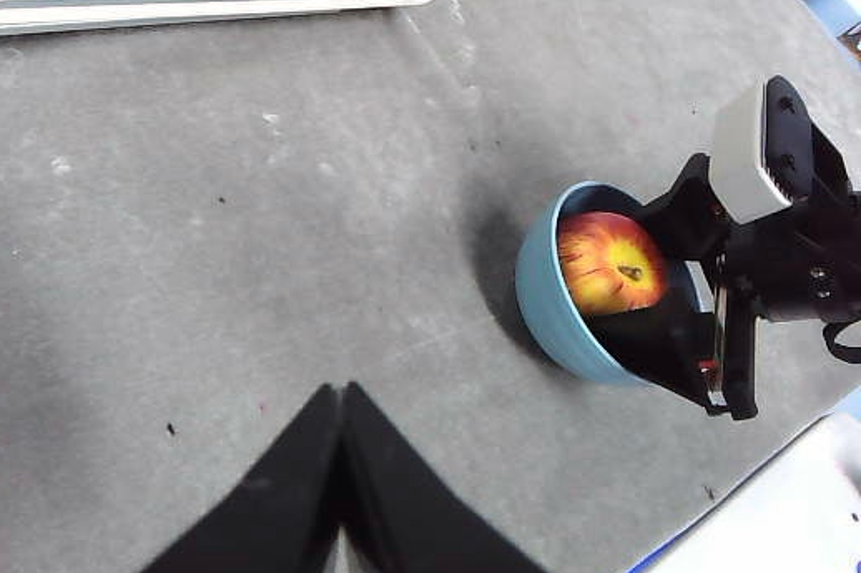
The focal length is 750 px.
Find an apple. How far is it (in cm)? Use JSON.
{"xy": [612, 264], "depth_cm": 40.5}
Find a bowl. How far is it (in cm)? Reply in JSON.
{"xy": [541, 289], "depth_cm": 39.4}
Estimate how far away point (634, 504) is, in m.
0.418
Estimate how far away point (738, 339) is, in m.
0.359
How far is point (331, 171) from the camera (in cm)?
44.3
